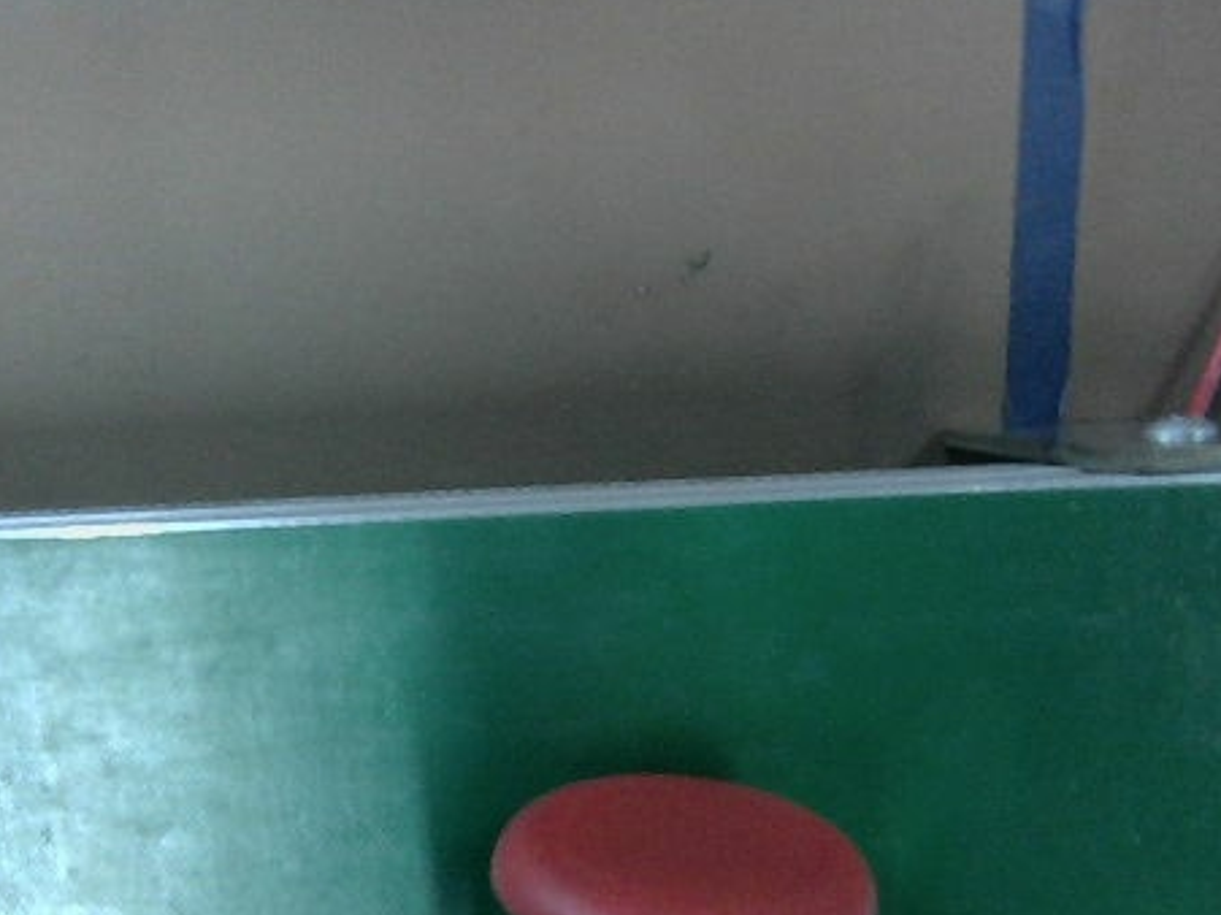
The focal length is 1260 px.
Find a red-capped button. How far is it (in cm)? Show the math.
Location: (686, 889)
Edge pixels: (496, 887), (873, 887)
Apparent size = 873 - 496 = 377 px
True size ≈ 4.0 cm
Depth = focal length × true size / apparent size = 1260 × 4.0 / 377 = 13.4 cm
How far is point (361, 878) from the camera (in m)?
0.157
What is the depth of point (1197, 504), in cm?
14.3
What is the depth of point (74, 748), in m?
0.155
